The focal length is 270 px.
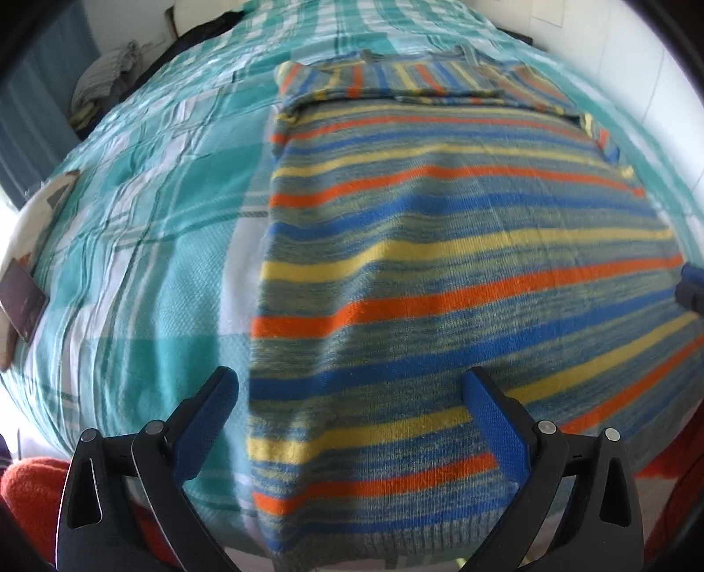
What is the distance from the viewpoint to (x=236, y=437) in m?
0.102

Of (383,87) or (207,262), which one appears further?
(383,87)

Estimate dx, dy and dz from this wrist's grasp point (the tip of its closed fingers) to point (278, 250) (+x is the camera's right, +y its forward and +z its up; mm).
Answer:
(-34, 1, 55)

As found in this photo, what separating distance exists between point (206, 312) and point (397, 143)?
161mm

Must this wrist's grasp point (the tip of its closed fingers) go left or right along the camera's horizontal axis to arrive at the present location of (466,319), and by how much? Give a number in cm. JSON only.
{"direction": "right", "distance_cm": 5.1}

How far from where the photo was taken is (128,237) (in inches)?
6.48

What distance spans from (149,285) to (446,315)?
17.3cm

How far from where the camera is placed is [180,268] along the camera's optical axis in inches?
5.59

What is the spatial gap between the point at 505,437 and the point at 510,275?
0.078 meters

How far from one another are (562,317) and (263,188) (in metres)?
0.191

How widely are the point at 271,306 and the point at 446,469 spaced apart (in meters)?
0.104

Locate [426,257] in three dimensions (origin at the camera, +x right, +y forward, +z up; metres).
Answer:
(0.037, 0.124, 0.016)

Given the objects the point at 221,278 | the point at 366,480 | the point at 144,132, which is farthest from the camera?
the point at 144,132

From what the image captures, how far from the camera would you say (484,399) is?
0.265 ft

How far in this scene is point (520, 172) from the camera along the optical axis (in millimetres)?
143

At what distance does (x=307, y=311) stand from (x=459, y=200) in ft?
0.334

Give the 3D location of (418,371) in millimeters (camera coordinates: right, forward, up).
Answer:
(28, 103, -32)

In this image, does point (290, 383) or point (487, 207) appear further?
point (487, 207)

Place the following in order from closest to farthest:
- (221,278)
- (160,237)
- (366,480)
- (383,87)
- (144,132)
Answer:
(366,480) → (221,278) → (160,237) → (383,87) → (144,132)

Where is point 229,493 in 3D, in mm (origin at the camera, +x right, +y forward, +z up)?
(-58, 95, -98)

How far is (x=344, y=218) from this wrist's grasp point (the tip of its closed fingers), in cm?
7.4

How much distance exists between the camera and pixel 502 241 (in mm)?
122

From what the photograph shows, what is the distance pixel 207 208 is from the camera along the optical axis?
0.535 feet

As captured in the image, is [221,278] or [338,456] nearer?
[338,456]

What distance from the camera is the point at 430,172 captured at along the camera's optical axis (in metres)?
0.146

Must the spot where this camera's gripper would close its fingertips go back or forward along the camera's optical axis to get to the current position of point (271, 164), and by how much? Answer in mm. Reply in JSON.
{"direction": "forward", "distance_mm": 49}

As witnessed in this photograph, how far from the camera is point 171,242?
0.503ft
